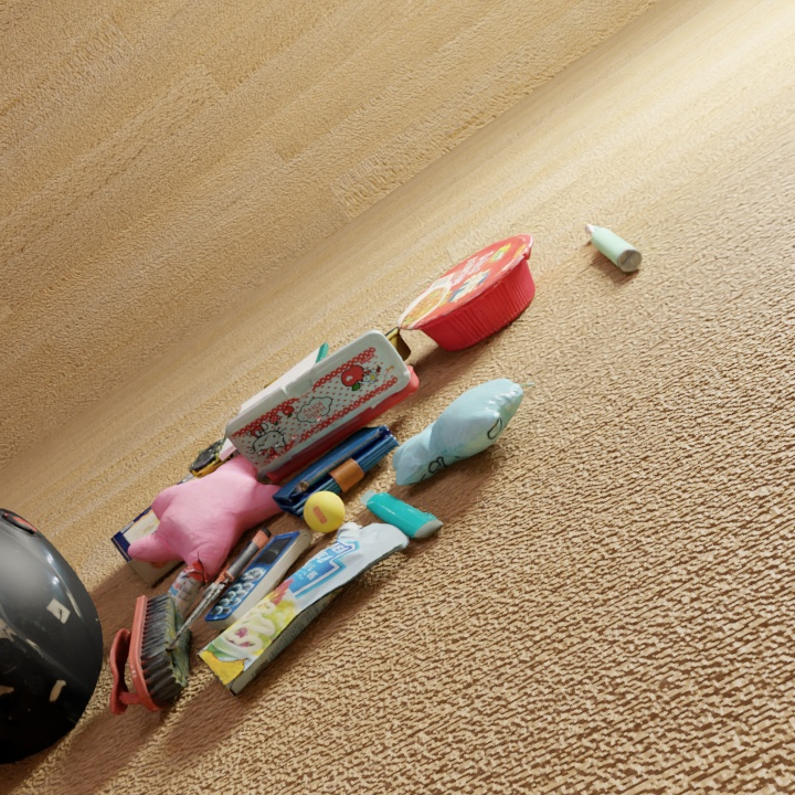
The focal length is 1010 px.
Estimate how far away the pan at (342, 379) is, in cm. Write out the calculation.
Opposite edges: (259, 430), (398, 349)
Real size parallel to the image plane ≈ 21.5 cm
Apparent size = √((398 − 259)² + (430 − 349)²) = 161 px
Depth = focal length × real size ÷ apparent size = 1010 × 21.5 ÷ 161 = 134.9 cm
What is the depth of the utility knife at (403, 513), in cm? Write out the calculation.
Opposite edges: (365, 498), (435, 532)
Real size parallel to the image plane ≈ 7.1 cm
Apparent size = √((435 − 365)² + (532 − 498)²) = 78 px
Depth = focal length × real size ÷ apparent size = 1010 × 7.1 ÷ 78 = 91.9 cm
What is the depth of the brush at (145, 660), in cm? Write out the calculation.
Opposite edges: (158, 594), (158, 710)
Real size parallel to the image plane ≈ 10.6 cm
Apparent size = 710 − 594 = 116 px
Depth = focal length × real size ÷ apparent size = 1010 × 10.6 ÷ 116 = 92.3 cm
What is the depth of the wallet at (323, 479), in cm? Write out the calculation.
Opposite edges: (283, 511), (390, 431)
Real size parallel to the image plane ≈ 14.2 cm
Apparent size = √((390 − 283)² + (511 − 431)²) = 134 px
Depth = focal length × real size ÷ apparent size = 1010 × 14.2 ÷ 134 = 107.0 cm
